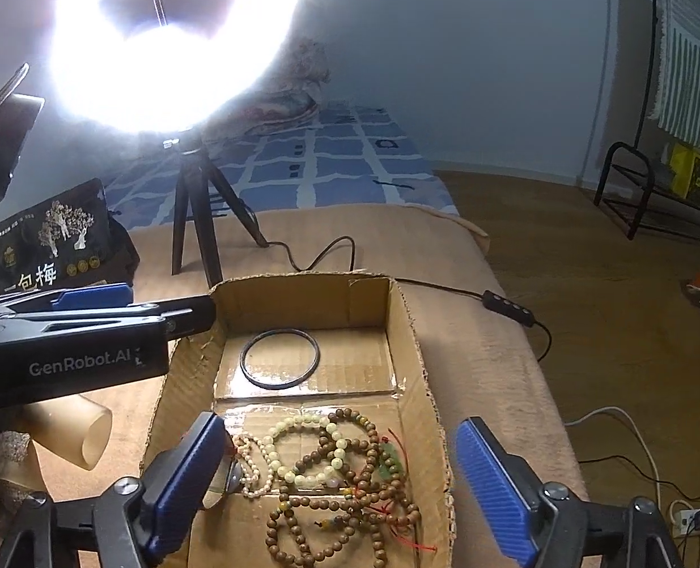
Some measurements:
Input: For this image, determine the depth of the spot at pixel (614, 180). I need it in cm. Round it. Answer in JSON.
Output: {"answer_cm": 156}
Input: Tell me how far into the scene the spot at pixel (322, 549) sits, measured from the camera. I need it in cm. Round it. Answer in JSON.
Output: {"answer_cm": 16}
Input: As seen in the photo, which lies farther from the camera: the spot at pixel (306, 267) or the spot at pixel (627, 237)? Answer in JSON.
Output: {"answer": "spot at pixel (627, 237)"}
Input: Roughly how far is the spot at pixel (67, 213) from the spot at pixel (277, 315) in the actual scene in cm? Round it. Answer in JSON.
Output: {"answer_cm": 32}
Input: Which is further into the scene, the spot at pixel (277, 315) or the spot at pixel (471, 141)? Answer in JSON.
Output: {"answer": "spot at pixel (471, 141)"}
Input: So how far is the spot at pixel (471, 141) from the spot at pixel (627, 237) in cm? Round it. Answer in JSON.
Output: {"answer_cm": 88}
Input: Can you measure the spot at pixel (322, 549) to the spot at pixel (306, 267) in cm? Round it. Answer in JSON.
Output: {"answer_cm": 30}
